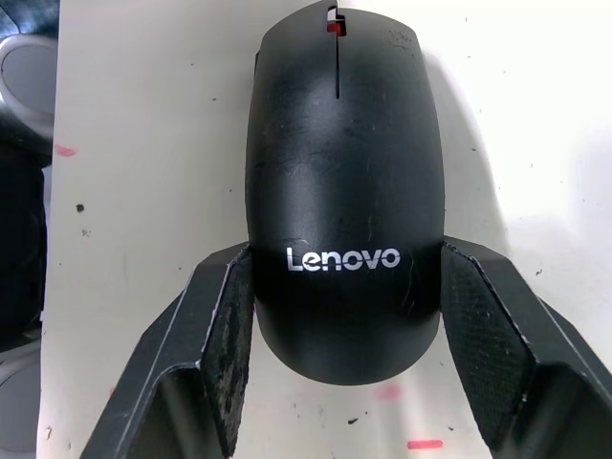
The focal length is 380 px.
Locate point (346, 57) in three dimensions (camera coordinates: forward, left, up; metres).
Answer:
(0.100, -0.011, 0.044)

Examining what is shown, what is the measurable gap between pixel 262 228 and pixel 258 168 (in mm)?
17

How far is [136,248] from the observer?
14.4 cm

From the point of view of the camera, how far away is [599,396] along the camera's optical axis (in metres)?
0.05

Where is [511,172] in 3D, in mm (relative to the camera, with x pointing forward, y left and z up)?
(134, -73, 19)

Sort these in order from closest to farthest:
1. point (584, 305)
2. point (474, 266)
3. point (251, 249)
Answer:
point (474, 266)
point (251, 249)
point (584, 305)

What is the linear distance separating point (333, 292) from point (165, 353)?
0.04m

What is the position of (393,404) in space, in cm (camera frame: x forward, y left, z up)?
(12.6, -2.9, -6.0)

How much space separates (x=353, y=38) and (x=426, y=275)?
0.217 ft

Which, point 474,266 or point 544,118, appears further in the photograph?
point 544,118

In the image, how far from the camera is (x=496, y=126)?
13.8cm

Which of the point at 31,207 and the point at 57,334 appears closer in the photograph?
the point at 57,334

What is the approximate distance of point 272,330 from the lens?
9.6 centimetres

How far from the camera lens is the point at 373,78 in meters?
0.10

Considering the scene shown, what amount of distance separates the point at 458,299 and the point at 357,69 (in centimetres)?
6.3

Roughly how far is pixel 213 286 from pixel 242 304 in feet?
0.04

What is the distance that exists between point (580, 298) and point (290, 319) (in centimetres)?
10.3

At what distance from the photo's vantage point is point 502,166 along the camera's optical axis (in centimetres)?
13.5

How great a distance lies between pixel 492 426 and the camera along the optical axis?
0.217ft

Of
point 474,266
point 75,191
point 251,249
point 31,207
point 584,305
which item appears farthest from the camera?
point 31,207

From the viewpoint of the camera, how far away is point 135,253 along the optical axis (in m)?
0.14

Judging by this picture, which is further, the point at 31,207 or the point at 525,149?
the point at 31,207

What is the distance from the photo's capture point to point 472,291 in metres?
0.07
